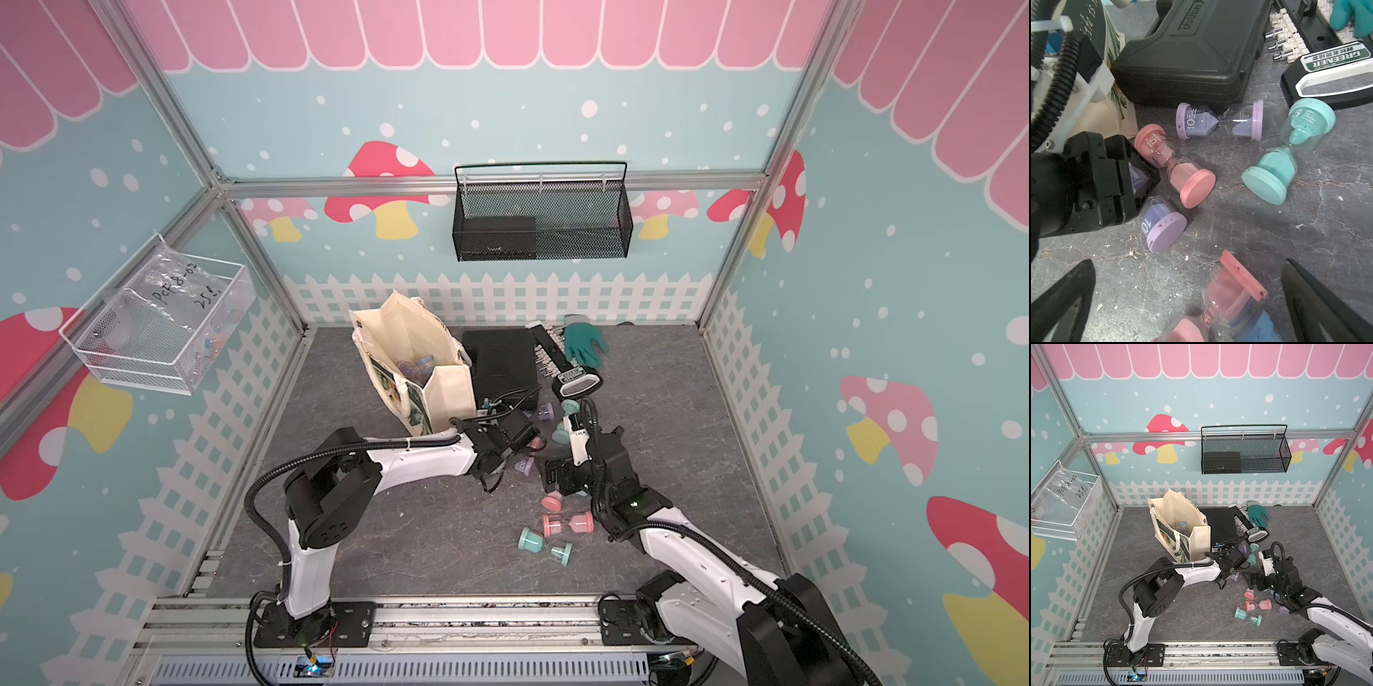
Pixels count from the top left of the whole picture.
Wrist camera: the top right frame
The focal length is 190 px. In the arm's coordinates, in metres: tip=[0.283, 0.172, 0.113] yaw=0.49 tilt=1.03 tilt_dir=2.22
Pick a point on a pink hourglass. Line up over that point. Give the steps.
Pink hourglass: at (1177, 169)
Where the gripper would land: (1212, 281)
Error right in the picture ≈ -0.034 m
Error up in the picture ≈ 0.102 m
Picture right, in the arm's axes = (cos(yaw), sin(yaw)) = (cos(0.49), sin(0.49)) = (0.882, 0.471)
Picture up, in the arm's axes = (-sin(yaw), cos(yaw)) = (-0.471, 0.882)
Move = error right · picture right + error up · picture up = -0.034 · (0.882, 0.471) + 0.102 · (-0.471, 0.882) = (-0.078, 0.074) m
Goal = tip + move = (0.283, 0.172) + (-0.078, 0.074) = (0.205, 0.246) m
Length of the move = √((-0.078)² + 0.074²) = 0.108 m
Lined up before moving (within 0.02 m)? 0.108 ≥ 0.02, so no
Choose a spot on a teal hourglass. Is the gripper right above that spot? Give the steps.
Teal hourglass: at (1287, 151)
Where the gripper would land: (1212, 281)
Error right in the picture ≈ 0.079 m
Error up in the picture ≈ 0.101 m
Picture right, in the arm's axes = (cos(yaw), sin(yaw)) = (cos(0.49), sin(0.49)) = (0.882, 0.471)
Picture up, in the arm's axes = (-sin(yaw), cos(yaw)) = (-0.471, 0.882)
Move = error right · picture right + error up · picture up = 0.079 · (0.882, 0.471) + 0.101 · (-0.471, 0.882) = (0.022, 0.126) m
Goal = tip + move = (0.283, 0.172) + (0.022, 0.126) = (0.305, 0.298) m
Length of the move = √(0.022² + 0.126²) = 0.128 m
Lined up (within 0.02 m)? 0.128 ≥ 0.02, so no
